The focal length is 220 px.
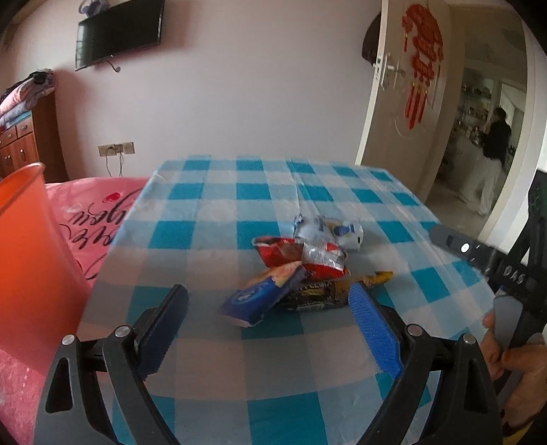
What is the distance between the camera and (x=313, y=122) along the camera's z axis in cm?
136.8

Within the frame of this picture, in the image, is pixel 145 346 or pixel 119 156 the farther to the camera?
pixel 119 156

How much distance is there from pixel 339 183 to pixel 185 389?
1.412 ft

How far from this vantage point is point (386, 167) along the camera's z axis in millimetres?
1242

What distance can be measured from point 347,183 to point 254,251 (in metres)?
0.284

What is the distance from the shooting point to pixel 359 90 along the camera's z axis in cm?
122.7

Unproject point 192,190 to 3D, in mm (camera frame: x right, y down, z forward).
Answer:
(-137, -54, 350)

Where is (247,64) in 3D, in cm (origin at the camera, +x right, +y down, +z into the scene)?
(-15.4, -98.0, 108.6)

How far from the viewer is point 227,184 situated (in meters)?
0.379

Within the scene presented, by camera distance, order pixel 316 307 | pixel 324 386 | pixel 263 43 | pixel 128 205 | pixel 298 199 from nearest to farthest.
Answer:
pixel 324 386 < pixel 316 307 < pixel 298 199 < pixel 128 205 < pixel 263 43

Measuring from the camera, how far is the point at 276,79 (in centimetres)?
116.6

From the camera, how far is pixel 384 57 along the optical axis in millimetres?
764

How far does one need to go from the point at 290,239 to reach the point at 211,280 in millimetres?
98

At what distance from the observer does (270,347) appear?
0.165m

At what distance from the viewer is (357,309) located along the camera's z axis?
10.1cm

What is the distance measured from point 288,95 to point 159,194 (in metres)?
1.229

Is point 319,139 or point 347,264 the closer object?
point 347,264
